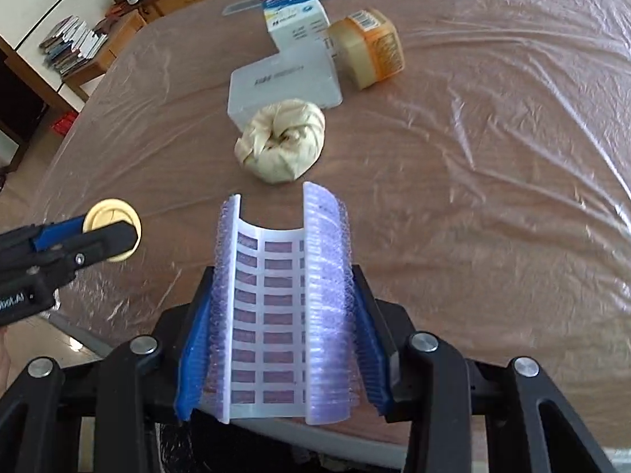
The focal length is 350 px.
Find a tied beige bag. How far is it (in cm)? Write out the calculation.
Pixel: (280, 142)
Edges: (256, 175), (312, 104)
Apparent size = √((312 - 256)² + (175 - 104)²) = 90 px
True size ≈ 5.5 cm
Depth = focal length × true size / apparent size = 350 × 5.5 / 90 = 21.4 cm
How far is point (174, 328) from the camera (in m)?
0.087
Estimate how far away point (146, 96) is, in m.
0.359
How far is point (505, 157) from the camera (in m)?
0.168
